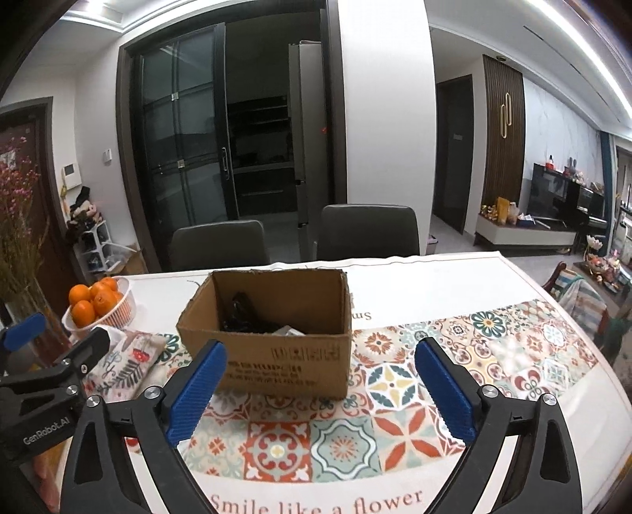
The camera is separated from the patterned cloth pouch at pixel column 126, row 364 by 0.319 metres.
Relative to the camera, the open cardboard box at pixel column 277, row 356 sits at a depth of 0.286 metres.
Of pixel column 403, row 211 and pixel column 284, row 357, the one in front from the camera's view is pixel column 284, row 357.
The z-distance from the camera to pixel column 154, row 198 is 1.437 metres.
